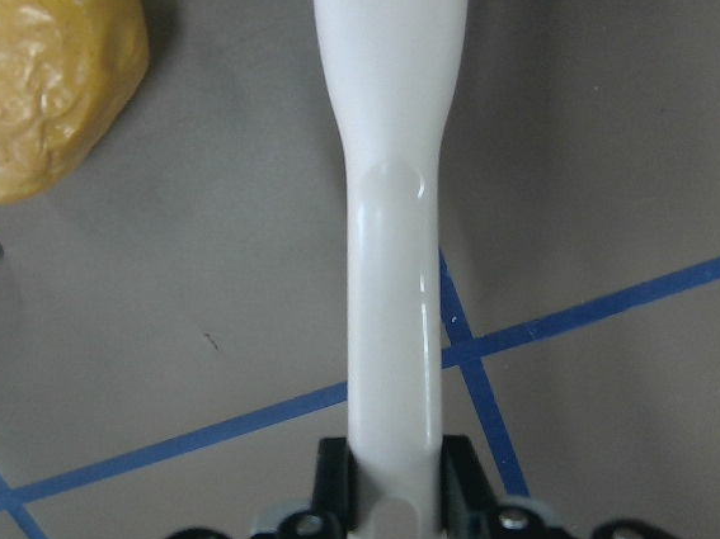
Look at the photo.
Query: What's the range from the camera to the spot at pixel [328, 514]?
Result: Judging by eye, the spot at pixel [328, 514] is 4.5 inches from the camera.
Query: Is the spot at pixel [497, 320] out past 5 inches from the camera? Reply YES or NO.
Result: YES
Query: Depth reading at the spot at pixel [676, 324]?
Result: The z-distance from the camera to the spot at pixel [676, 324] is 9.6 inches.
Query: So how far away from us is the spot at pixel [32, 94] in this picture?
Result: The spot at pixel [32, 94] appears at a camera distance of 7.2 inches.
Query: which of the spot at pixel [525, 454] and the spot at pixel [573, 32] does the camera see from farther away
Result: Between the spot at pixel [525, 454] and the spot at pixel [573, 32], the more distant from the lens is the spot at pixel [525, 454].
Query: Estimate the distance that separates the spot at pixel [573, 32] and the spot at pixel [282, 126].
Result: The real-world distance between the spot at pixel [573, 32] and the spot at pixel [282, 126] is approximately 4.3 inches.
